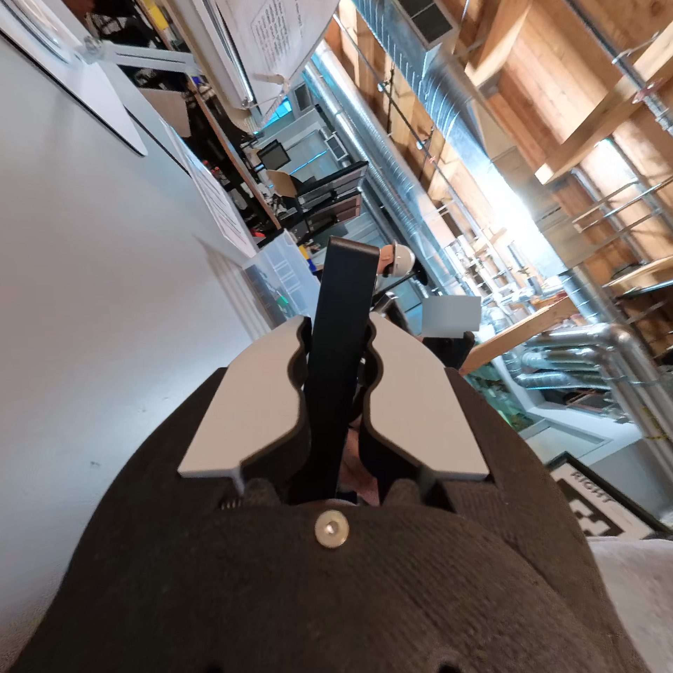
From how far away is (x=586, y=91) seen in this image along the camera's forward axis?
231.4cm

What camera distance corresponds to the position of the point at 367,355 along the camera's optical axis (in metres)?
0.102

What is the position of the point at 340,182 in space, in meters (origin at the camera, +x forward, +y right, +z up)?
(1.171, 0.017, 0.640)

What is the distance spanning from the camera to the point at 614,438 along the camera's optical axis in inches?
103.53

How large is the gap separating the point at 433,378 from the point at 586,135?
123.67 inches

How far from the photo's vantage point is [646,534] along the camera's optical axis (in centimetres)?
62.4

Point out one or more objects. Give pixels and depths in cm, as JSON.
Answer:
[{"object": "flat black bar", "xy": [342, 328], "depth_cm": 11.2}, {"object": "white wall", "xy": [91, 291], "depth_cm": 15.7}]

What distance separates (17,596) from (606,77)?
3.614 meters

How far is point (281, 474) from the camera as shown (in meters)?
0.072

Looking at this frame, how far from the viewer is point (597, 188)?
8.747 feet

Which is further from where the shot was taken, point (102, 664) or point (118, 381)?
point (118, 381)

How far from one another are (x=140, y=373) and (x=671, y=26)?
2.836 metres

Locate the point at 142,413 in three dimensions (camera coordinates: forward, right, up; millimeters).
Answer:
(145, -100, -40)

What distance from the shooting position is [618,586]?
235 mm

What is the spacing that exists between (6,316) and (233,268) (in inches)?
14.16

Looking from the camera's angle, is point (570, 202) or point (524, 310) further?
point (524, 310)

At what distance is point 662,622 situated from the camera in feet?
0.681
